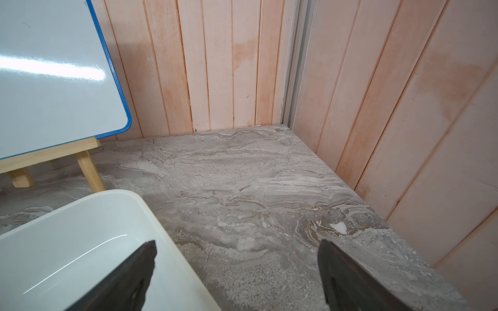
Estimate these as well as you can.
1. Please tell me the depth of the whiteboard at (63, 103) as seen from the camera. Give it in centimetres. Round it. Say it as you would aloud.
Twenty-four centimetres.
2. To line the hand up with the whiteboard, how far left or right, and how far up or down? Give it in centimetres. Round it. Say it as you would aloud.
Left by twenty-five centimetres / up by four centimetres.
